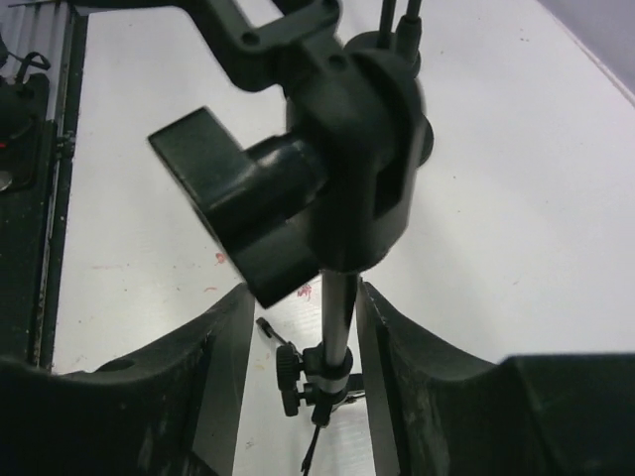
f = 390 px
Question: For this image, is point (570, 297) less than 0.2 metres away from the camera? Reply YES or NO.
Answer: NO

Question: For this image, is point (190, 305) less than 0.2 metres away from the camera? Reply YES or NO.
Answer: NO

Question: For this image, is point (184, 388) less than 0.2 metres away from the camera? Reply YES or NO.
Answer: YES

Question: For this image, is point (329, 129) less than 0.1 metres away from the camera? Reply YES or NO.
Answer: YES

